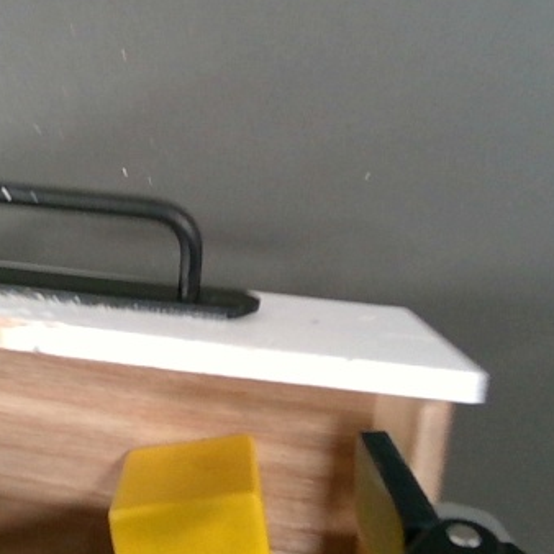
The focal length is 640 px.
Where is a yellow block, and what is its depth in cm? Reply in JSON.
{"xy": [187, 525], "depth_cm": 20.4}
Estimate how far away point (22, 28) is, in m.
0.347
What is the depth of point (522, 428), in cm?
36.7
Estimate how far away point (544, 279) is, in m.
0.358
